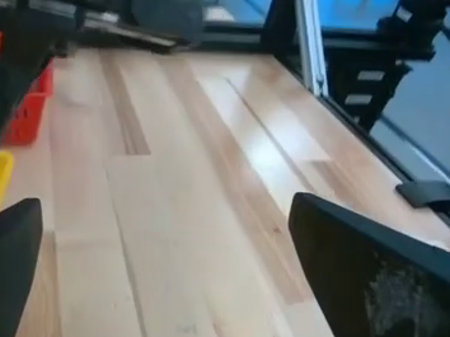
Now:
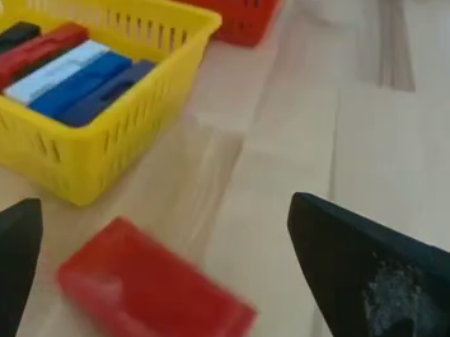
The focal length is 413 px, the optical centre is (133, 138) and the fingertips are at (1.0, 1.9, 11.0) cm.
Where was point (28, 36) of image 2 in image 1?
out of view
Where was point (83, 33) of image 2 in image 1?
out of view
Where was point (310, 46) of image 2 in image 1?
[71, 130]
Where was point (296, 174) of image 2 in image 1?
[100, 250]
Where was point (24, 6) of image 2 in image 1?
out of view
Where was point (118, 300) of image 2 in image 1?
out of view
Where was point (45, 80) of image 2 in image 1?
out of view
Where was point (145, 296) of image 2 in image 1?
out of view
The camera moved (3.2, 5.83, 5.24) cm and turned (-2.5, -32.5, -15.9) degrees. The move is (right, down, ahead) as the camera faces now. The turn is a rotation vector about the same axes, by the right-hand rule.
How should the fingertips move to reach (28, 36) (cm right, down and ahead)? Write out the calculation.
Same point in image 1: out of view, so can't triangulate
Depth ≈ 24.1 cm
Right of the camera = (x − centre x) × depth ÷ focal length = (28 − 133) × 24.1 ÷ 413 = -6.1 cm
Down from the camera = (y − centre y) × depth ÷ focal length = (36 − 138) × 24.1 ÷ 413 = -6.0 cm
Offset = (right, down, depth) − fingertips = (-6.1, -6.0, 24.1) − (1.0, 1.9, 11.0) = (-7.1, -7.9, 13.1) cm
Between the fingers? no
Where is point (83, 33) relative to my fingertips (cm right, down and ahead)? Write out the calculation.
Same point in image 1: out of view, so can't triangulate
Depth ≈ 24.4 cm
Right of the camera = (x − centre x) × depth ÷ focal length = (83 − 133) × 24.4 ÷ 413 = -3.0 cm
Down from the camera = (y − centre y) × depth ÷ focal length = (33 − 138) × 24.4 ÷ 413 = -6.2 cm
Offset = (right, down, depth) − fingertips = (-3.0, -6.2, 24.4) − (1.0, 1.9, 11.0) = (-4.0, -8.1, 13.4) cm
Between the fingers? no
